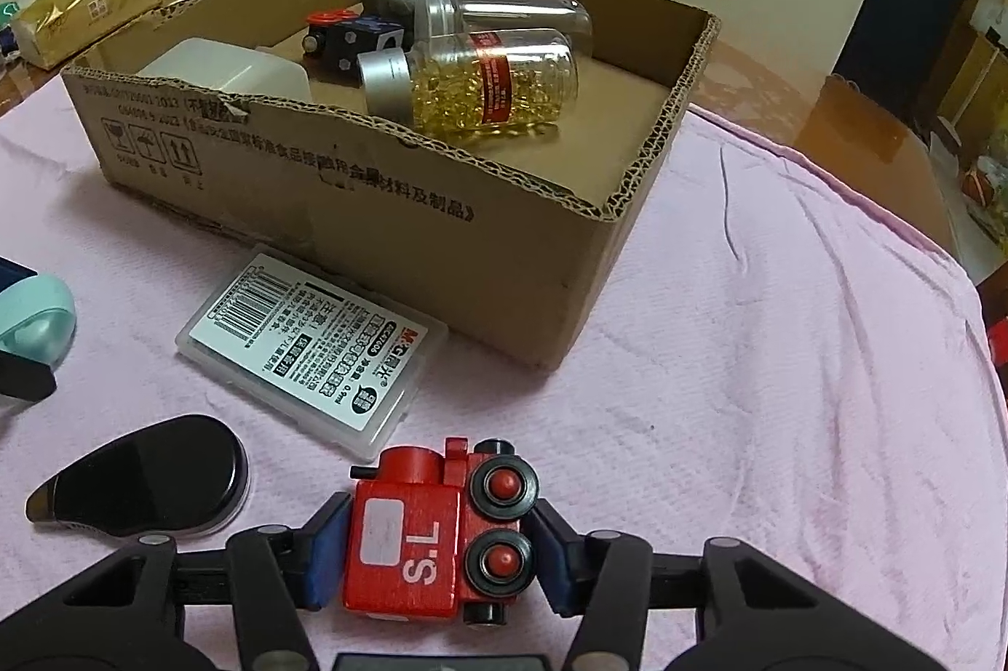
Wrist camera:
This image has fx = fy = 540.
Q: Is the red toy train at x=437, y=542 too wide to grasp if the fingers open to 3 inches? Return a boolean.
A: false
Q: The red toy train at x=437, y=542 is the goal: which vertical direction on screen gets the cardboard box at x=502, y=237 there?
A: down
